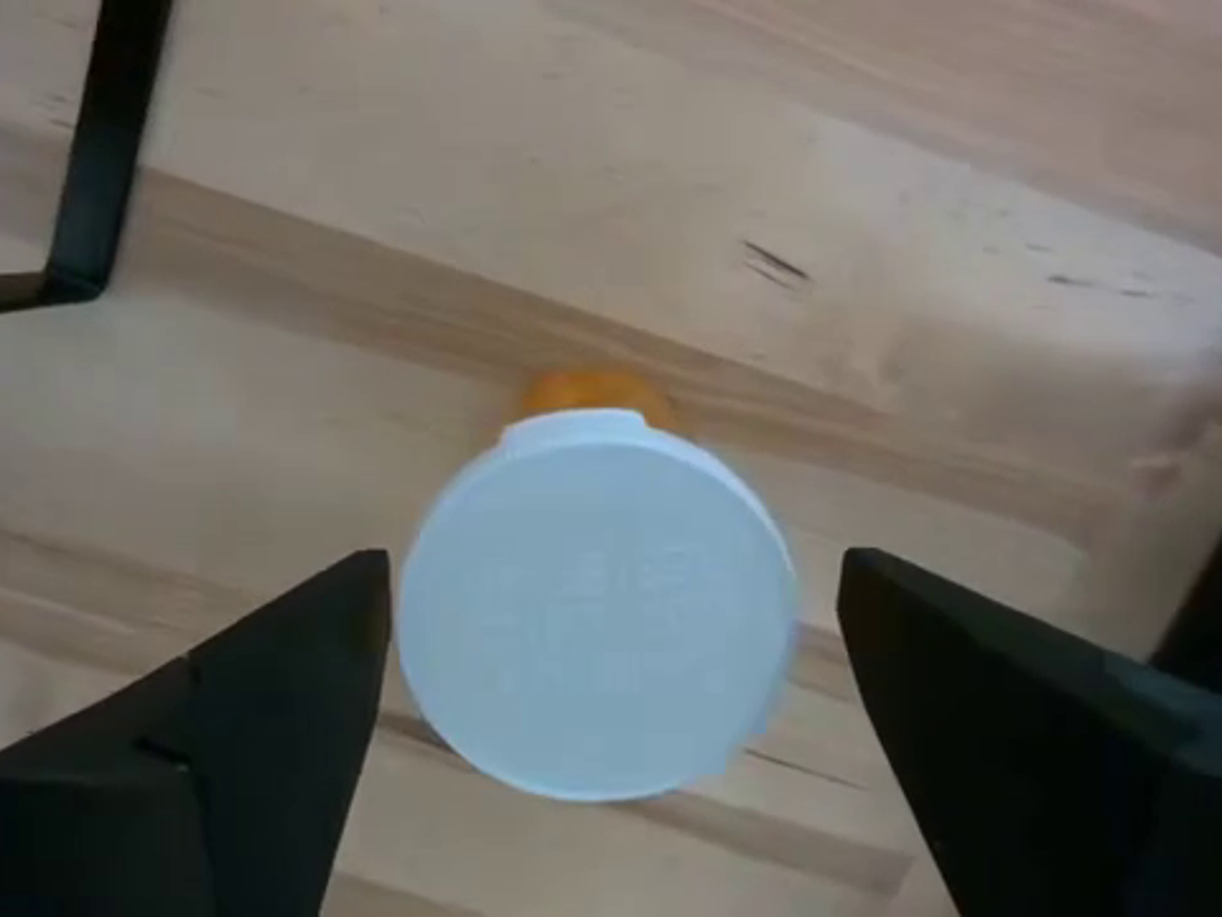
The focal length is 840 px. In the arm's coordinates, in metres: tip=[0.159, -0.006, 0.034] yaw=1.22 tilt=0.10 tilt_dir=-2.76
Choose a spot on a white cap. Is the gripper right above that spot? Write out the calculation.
White cap: at (596, 607)
Where the gripper would land: (639, 596)
Error right in the image: about -0.005 m
Error up in the image: about 0.008 m
Image right, in the arm's axes = (cos(yaw), sin(yaw)) = (cos(1.22), sin(1.22)) = (0.344, 0.939)
Image up, in the arm's axes = (-sin(yaw), cos(yaw)) = (-0.939, 0.344)
Move = error right * image right + error up * image up = -0.005 * (0.344, 0.939) + 0.008 * (-0.939, 0.344) = (-0.009, -0.002) m
New position = tip + move = (0.159, -0.006) + (-0.009, -0.002) = (0.150, -0.008) m
Distance to move = sqrt((-0.009)^2 + (-0.002)^2) = 0.009 m
Lined up (within 0.02 m)? 0.009 < 0.02, so yes
